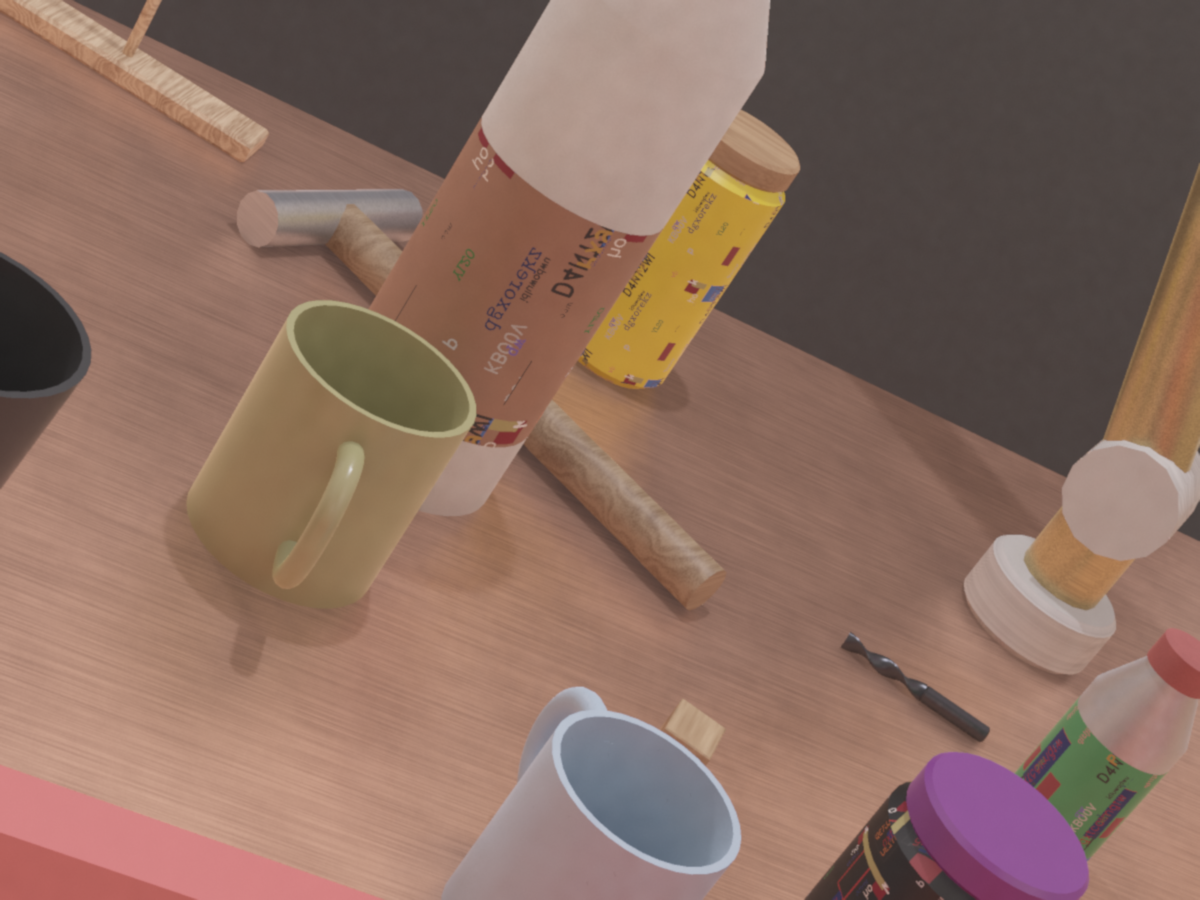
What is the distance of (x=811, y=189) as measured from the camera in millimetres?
1563

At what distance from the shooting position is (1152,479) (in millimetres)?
1097

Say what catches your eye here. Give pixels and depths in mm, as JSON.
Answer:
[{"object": "jar", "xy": [694, 256], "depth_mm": 1105}, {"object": "mug", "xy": [329, 454], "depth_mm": 808}]

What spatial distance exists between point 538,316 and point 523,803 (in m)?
0.25

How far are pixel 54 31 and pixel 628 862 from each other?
60.7 cm

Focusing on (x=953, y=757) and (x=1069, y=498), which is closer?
(x=953, y=757)

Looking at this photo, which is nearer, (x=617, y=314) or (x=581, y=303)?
(x=581, y=303)

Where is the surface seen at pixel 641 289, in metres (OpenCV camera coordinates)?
(0.021, -0.082, 1.116)

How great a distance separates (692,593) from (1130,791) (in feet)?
0.68

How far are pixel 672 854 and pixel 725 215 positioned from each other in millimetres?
422

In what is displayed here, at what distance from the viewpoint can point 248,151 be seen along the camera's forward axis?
1116mm

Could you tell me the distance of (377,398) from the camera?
88.2cm

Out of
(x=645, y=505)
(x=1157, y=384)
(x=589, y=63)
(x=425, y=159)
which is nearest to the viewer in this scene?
(x=589, y=63)

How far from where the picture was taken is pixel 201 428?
0.91 metres

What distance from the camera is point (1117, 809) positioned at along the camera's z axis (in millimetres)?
955

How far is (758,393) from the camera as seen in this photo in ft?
4.07

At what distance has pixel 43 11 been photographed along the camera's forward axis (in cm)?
110.9

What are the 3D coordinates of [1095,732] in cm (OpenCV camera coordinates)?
(21.3, 12.2, 94.5)
